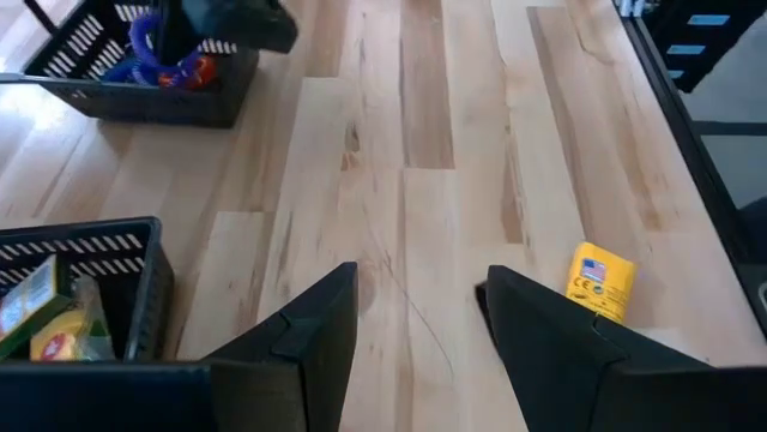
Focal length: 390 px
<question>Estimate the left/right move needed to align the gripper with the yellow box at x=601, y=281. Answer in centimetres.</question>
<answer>Right: 12.1 cm</answer>
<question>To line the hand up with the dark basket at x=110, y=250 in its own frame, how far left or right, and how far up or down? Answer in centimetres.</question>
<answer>Left: 17.7 cm and down: 4.2 cm</answer>
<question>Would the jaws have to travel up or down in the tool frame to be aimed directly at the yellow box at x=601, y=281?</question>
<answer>Down</answer>
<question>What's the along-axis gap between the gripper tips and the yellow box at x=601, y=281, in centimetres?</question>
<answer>About 11.3 cm</answer>
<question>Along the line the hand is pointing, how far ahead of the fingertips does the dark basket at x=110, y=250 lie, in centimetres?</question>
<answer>About 11.5 cm</answer>
